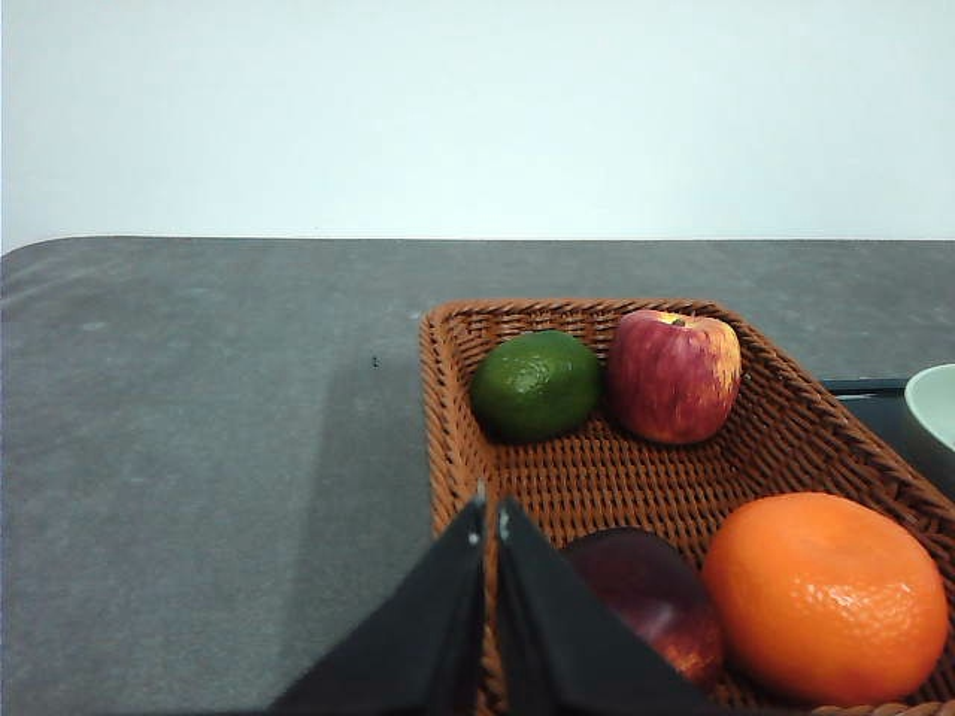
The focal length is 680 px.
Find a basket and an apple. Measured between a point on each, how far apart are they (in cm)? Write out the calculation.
Basket: pixel (791, 439), depth ≈ 33.5 cm
Apple: pixel (675, 366), depth ≈ 34.4 cm
Offset in the image plane ≈ 6.5 cm
Depth offset = 34.4 − 33.5 = 0.9 cm
Distance = √(offset in the image plane² + depth offset²) = √(6.5² + 0.9²) = 6.6 cm
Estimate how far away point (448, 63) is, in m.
0.656
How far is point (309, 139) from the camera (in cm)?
67.3
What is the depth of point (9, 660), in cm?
25.2
